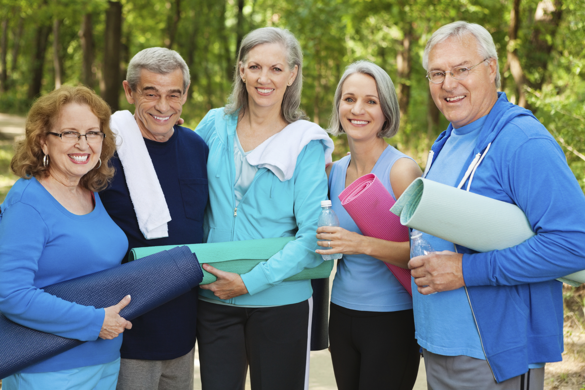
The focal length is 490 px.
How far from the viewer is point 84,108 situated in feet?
7.48

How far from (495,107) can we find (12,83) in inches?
1247

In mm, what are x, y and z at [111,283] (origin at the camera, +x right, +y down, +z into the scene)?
(-801, 391, 2178)

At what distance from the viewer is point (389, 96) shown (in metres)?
2.76

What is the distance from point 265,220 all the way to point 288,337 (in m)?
0.65

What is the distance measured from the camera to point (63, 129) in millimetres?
2219

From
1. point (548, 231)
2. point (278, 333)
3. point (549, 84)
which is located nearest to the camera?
point (548, 231)

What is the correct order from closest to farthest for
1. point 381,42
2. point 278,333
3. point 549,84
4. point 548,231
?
1. point 548,231
2. point 278,333
3. point 549,84
4. point 381,42

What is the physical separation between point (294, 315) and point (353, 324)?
1.07ft

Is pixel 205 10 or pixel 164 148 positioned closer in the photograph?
pixel 164 148

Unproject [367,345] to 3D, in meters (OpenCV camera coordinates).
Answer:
(0.39, 0.79, 2.60)

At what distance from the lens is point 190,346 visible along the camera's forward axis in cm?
269

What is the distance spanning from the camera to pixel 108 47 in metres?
15.1

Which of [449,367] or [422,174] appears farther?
[422,174]

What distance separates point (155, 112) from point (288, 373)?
5.17 feet

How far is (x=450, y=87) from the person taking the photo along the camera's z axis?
221 centimetres

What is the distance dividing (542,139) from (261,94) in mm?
1448

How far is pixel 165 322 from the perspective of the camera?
8.48ft

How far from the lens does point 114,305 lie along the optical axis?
2182 mm

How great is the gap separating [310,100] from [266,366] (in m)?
18.2

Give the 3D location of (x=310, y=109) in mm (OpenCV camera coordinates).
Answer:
(761, -3611, 20672)

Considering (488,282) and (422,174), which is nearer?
(488,282)

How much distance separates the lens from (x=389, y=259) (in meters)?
2.55
